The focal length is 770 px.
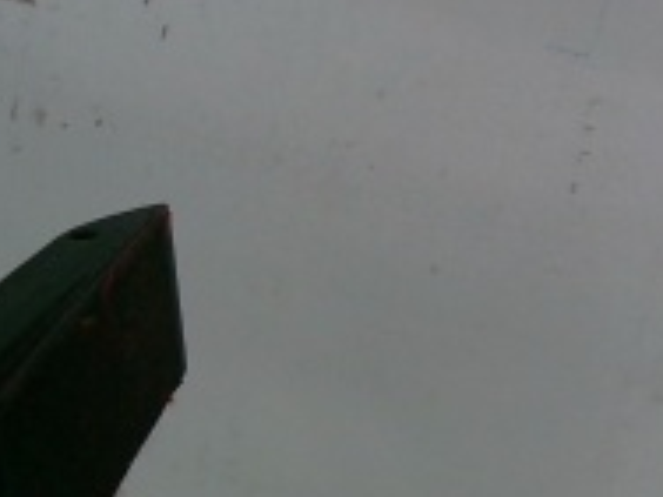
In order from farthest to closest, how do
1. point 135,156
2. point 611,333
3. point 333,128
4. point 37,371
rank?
point 135,156
point 333,128
point 611,333
point 37,371

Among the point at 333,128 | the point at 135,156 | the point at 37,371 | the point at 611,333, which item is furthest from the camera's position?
the point at 135,156

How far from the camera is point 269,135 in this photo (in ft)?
0.908

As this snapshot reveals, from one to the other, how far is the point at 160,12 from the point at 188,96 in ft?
0.104

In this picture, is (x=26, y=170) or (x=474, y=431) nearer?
(x=474, y=431)

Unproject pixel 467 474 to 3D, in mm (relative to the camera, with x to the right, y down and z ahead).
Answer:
(47, 78, 266)

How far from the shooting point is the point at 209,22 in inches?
10.87

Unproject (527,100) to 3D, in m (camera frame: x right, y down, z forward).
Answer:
(0.062, -0.047, 0.236)

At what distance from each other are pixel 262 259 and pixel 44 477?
213 mm

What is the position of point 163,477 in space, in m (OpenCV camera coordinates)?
(-0.061, 0.085, 0.306)

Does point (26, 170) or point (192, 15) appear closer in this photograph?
point (192, 15)

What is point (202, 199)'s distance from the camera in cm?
28.8

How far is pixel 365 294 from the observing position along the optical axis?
0.873 ft

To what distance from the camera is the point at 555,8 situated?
228 mm

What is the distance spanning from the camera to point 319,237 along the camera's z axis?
0.275 meters

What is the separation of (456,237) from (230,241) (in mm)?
85

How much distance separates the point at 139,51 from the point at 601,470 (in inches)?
8.62

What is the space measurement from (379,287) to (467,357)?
0.125 ft

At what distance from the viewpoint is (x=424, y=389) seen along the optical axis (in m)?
0.264

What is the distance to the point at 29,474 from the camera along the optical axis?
2.74 inches

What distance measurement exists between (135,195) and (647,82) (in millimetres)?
185

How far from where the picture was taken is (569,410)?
25.3 cm

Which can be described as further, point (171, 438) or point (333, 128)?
point (171, 438)
